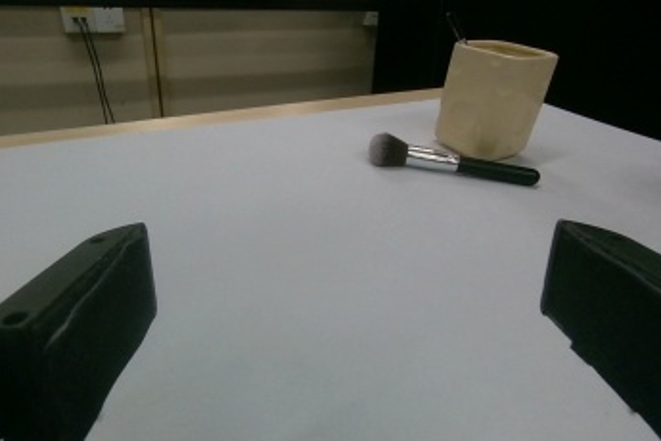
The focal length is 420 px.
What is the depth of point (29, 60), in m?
1.232
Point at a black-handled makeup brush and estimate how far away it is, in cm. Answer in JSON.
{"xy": [391, 154], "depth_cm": 40.5}
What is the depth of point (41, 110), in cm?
131.0
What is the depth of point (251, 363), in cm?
20.8
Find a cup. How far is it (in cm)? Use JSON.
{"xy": [499, 71], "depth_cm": 38.8}
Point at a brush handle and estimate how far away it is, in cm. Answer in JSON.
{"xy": [487, 169], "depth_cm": 40.1}
